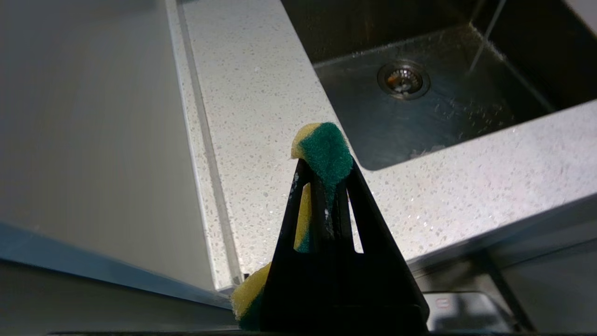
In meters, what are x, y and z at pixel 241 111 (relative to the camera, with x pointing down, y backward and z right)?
(-0.079, -0.394, -0.075)

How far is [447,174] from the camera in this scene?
0.34 m

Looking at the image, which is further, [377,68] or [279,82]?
[377,68]

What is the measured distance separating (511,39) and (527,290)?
29.48 inches

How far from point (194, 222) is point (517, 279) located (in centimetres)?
109.0

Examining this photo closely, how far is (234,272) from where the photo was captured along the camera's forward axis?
0.28 meters

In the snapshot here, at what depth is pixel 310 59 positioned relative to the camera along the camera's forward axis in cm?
70.5

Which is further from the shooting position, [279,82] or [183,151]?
[279,82]

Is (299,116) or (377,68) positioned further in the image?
(377,68)

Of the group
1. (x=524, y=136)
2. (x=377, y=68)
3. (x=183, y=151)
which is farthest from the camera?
(x=377, y=68)

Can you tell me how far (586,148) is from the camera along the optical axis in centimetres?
34.7

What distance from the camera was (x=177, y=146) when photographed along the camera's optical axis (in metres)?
0.28

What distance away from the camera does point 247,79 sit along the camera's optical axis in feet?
1.37

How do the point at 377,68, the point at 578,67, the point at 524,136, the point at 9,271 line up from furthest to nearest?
1. the point at 377,68
2. the point at 578,67
3. the point at 524,136
4. the point at 9,271

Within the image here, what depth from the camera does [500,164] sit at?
0.34m

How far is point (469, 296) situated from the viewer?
88.1cm

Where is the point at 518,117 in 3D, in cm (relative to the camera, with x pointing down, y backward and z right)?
(-11.6, -63.3, 46.5)

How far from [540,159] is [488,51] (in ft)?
1.64

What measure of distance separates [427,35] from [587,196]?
1.850ft

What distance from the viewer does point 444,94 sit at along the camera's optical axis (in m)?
0.68

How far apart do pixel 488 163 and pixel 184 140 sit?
33.6 cm

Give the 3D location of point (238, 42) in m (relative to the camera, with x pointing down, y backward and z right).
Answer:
(-0.195, -0.452, -0.091)

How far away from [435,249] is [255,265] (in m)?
0.18
